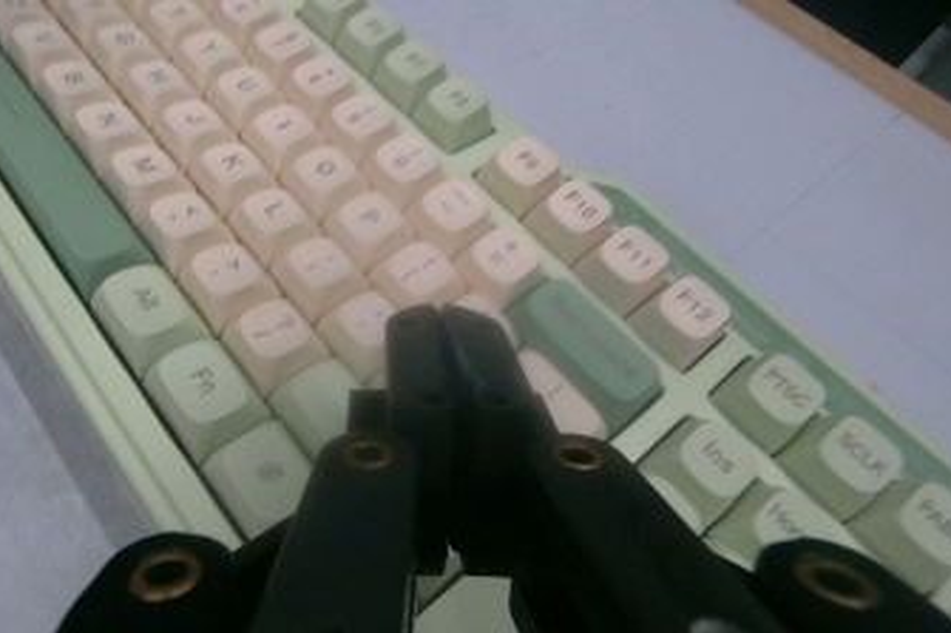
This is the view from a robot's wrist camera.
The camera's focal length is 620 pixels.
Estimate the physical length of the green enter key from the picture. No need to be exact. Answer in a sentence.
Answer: It's 36 millimetres long.
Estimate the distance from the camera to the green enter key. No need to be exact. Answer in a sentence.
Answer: Its depth is about 139 millimetres.
